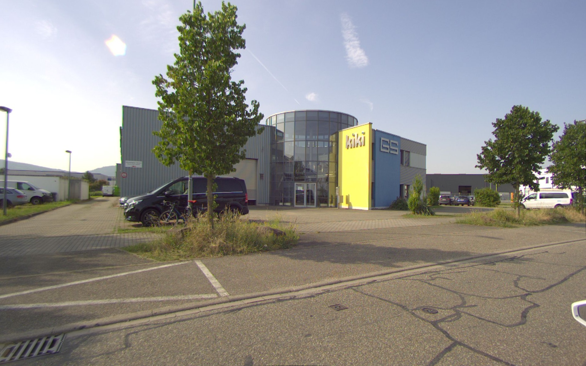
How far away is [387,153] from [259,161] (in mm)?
12418

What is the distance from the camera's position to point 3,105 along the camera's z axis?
1378cm

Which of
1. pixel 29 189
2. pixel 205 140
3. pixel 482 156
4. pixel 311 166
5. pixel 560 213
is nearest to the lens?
pixel 205 140

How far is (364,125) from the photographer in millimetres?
25491

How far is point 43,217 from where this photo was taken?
1393cm

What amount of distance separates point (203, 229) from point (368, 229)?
19.6ft

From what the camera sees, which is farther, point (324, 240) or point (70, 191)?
point (70, 191)

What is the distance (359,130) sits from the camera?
85.4 feet

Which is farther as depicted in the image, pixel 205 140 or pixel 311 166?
pixel 311 166

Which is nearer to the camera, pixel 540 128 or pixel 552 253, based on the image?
pixel 552 253

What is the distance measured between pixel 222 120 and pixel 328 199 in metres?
24.7

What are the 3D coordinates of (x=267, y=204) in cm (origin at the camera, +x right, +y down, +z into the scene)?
(-268, 175, 2871)

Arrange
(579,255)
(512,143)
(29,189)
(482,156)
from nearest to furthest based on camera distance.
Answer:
(579,255) → (512,143) → (482,156) → (29,189)

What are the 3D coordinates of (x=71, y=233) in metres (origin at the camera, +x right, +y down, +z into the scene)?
(-6.74, 1.39, 9.05)

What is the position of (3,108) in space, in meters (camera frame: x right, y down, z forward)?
(-13.47, -3.40, 13.88)

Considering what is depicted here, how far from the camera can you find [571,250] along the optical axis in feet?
25.7

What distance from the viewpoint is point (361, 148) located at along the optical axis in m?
25.7

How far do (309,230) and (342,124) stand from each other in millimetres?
25040

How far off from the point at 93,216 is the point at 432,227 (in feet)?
50.3

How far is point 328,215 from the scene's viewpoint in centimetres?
1614

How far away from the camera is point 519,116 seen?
48.3 feet

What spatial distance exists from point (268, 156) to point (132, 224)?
19.8 meters

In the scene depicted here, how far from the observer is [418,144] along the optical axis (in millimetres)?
33423
